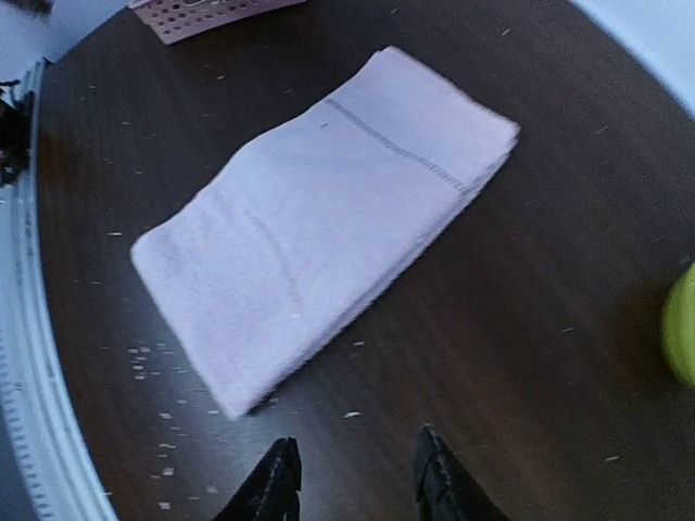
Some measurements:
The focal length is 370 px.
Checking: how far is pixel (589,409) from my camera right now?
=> Roughly 8.1 inches
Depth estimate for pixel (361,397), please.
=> Roughly 9.2 inches
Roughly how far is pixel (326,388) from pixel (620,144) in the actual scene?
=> Roughly 12.6 inches
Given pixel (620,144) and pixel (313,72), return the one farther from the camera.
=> Pixel (313,72)
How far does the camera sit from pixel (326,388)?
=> Roughly 9.4 inches
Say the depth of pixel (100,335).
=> Roughly 10.9 inches
